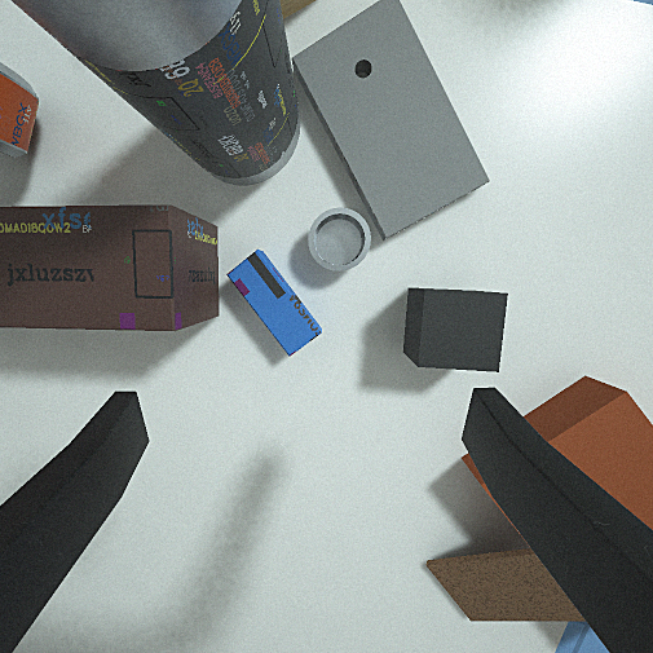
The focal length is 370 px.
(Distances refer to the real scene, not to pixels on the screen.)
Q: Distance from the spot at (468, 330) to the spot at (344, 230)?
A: 7.8 centimetres
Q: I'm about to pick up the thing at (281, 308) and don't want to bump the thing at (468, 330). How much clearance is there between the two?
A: 4.4 centimetres
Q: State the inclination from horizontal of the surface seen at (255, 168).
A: 90 deg
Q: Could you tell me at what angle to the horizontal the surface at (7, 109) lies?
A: 88 deg
